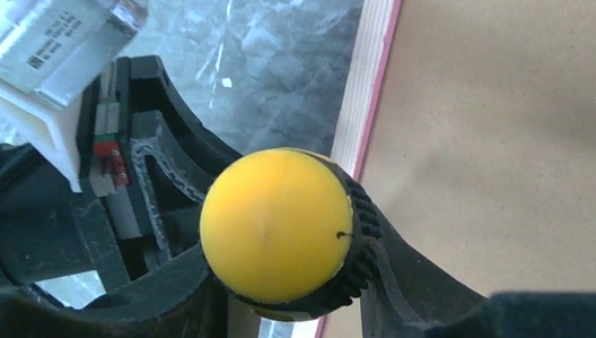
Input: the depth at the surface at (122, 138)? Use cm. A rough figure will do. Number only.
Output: 17
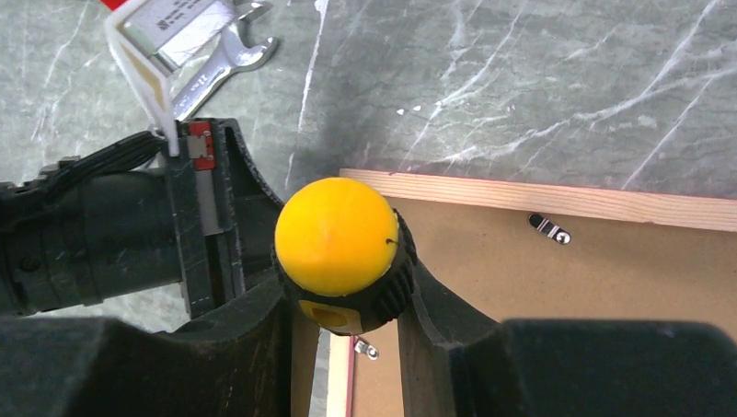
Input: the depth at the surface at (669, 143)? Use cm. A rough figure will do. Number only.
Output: 20
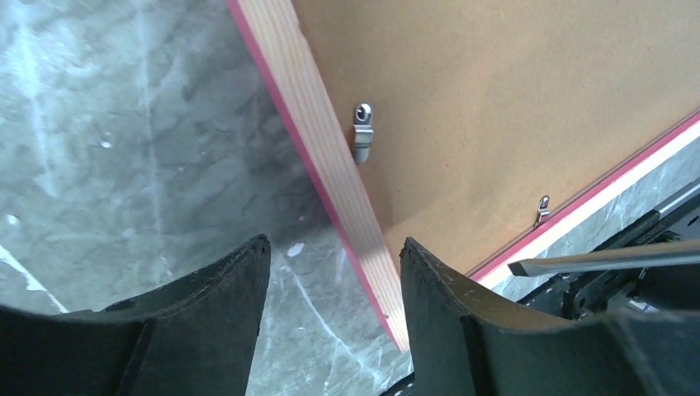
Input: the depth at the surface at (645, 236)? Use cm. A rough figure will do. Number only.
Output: 31
